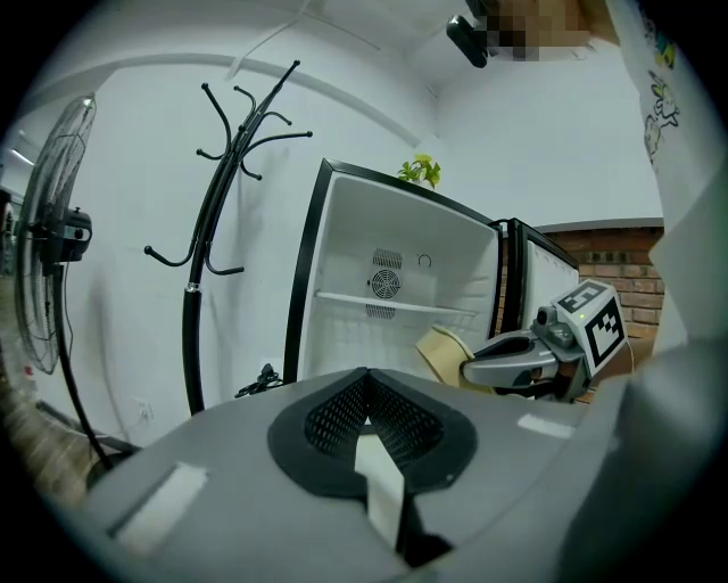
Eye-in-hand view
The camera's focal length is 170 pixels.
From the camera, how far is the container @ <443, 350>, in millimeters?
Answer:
Approximately 197 mm.
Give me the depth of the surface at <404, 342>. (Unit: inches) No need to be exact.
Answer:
It's roughly 20 in from the lens.
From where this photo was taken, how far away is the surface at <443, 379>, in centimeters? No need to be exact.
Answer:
It's 18 cm away.
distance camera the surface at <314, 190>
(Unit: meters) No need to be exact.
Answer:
It's roughly 0.24 m from the lens.
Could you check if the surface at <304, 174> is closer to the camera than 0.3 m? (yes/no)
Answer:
no
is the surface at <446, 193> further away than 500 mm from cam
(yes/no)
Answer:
yes
